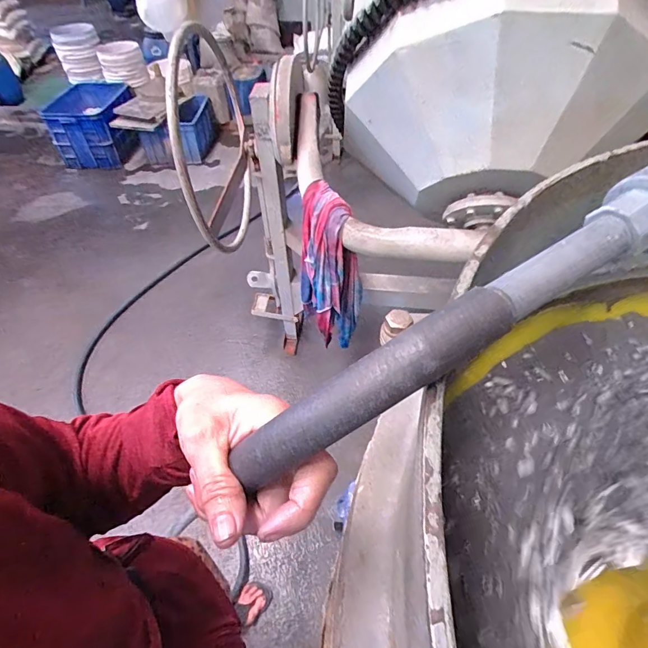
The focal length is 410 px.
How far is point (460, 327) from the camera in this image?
6.64 inches

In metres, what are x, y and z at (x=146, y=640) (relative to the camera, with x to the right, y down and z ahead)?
(-0.127, 0.226, 0.291)

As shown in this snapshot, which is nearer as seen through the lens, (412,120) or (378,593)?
(378,593)

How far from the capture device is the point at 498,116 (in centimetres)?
85.7

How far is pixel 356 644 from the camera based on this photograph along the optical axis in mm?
233

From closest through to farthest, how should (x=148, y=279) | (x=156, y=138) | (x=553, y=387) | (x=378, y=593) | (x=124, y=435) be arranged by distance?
(x=378, y=593) → (x=124, y=435) → (x=553, y=387) → (x=148, y=279) → (x=156, y=138)

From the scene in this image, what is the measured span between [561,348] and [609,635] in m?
0.338

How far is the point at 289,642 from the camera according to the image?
111.3cm

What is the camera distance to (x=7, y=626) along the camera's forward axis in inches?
7.43

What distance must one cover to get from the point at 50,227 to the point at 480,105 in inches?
96.43

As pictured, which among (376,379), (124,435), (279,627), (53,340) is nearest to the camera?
(376,379)

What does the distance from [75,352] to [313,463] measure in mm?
1988

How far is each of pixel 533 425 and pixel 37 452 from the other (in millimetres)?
417

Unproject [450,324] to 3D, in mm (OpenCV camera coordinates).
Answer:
(53, 0, 170)

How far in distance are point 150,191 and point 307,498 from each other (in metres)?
2.748

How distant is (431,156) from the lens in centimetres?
110.4

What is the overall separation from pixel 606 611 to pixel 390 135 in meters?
1.030

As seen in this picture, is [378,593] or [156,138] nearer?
[378,593]

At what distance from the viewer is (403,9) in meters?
0.840

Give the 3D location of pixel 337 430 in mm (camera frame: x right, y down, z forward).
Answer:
(6, 45, 171)

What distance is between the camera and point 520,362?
0.443m

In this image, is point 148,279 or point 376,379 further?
point 148,279

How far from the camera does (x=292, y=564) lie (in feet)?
4.096
